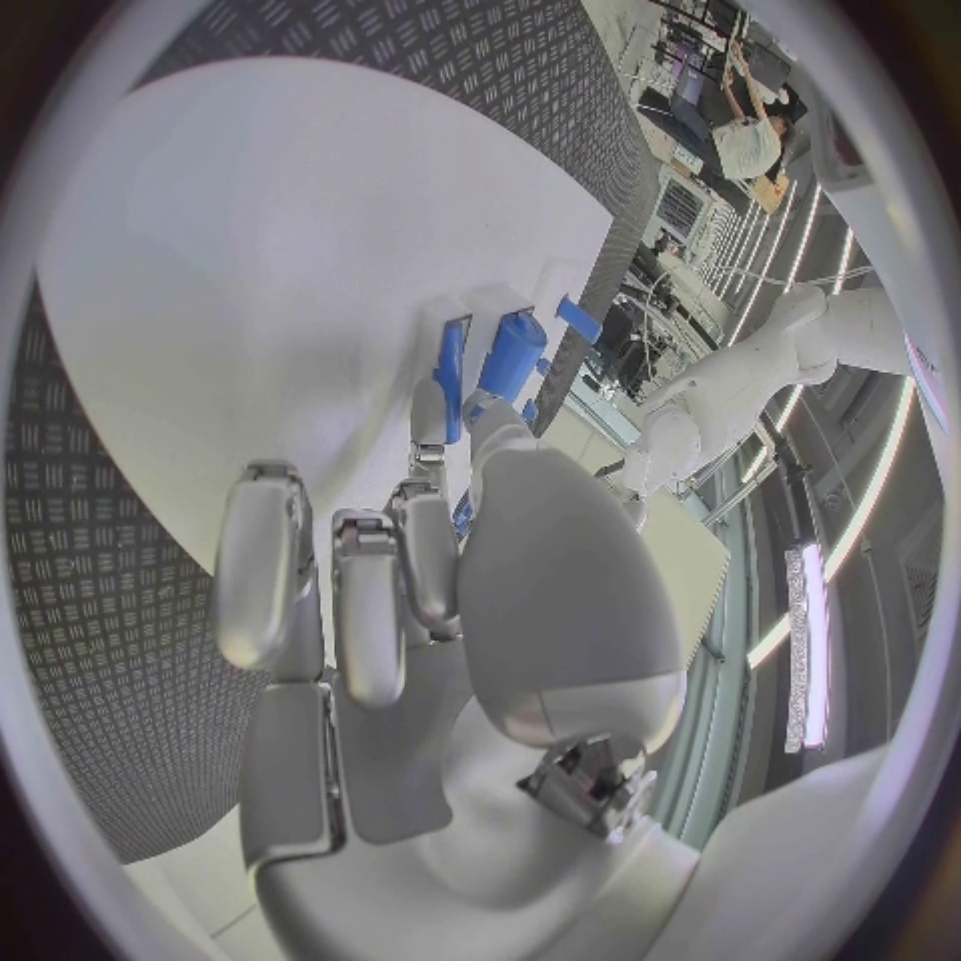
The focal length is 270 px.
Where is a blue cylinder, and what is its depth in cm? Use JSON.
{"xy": [519, 341], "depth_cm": 12.8}
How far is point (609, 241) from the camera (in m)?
0.265
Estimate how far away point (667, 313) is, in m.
0.570
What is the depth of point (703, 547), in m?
1.054
